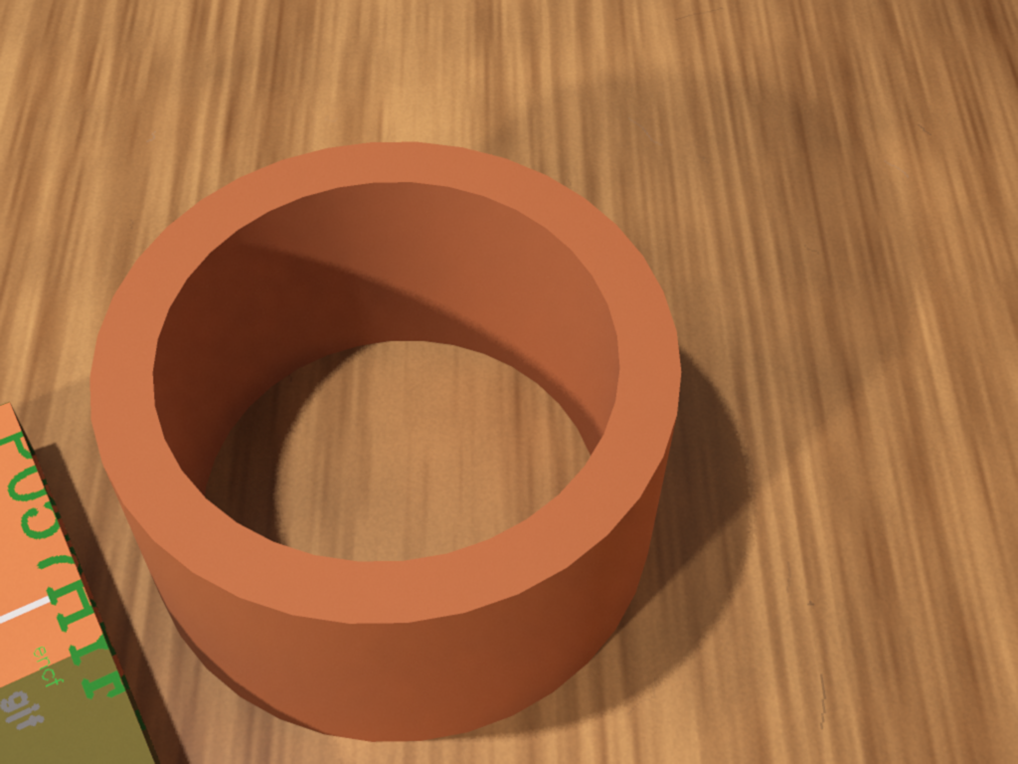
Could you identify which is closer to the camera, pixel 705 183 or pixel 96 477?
pixel 96 477

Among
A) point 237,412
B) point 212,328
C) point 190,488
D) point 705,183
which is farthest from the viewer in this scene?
point 705,183

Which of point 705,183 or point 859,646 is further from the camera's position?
point 705,183

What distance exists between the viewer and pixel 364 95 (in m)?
0.329

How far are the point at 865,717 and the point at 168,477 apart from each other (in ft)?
0.415

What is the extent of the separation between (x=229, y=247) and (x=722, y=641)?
0.113 metres

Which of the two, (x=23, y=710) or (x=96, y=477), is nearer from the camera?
(x=23, y=710)

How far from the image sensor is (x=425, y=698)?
224 millimetres

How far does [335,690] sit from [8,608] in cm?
5.8

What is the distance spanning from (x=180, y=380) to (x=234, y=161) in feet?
0.291

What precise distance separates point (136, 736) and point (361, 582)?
0.162 feet

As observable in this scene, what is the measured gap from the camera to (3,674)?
0.742ft

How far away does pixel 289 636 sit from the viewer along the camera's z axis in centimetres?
20.7

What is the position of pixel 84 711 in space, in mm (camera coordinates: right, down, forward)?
(-68, 53, 223)

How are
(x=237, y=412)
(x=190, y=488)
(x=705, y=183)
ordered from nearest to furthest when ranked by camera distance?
(x=190, y=488) → (x=237, y=412) → (x=705, y=183)

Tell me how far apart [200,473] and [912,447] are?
13.9cm

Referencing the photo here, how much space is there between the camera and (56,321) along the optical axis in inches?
11.39

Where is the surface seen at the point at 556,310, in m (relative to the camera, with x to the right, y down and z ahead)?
(0.009, -0.013, 0.257)

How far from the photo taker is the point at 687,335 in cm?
29.0

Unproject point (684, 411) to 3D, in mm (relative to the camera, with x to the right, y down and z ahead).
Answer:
(35, 6, 279)

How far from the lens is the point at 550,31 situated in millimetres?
342

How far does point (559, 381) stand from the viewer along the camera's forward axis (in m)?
0.273

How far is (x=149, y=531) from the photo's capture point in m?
0.208
